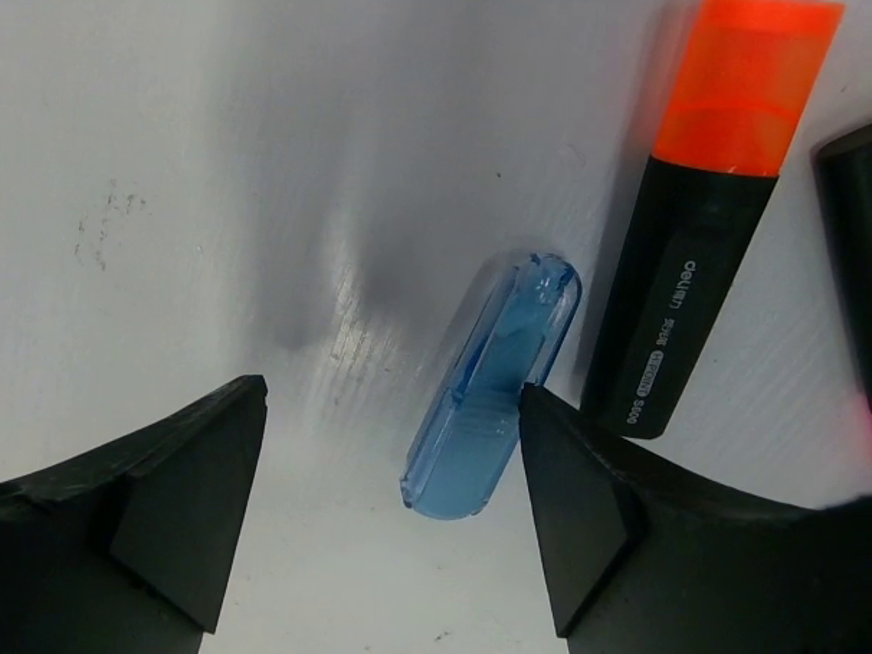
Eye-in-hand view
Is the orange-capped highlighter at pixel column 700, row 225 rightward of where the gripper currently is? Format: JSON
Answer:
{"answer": true}
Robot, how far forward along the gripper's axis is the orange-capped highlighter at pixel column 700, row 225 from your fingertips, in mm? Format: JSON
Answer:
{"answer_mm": 13}
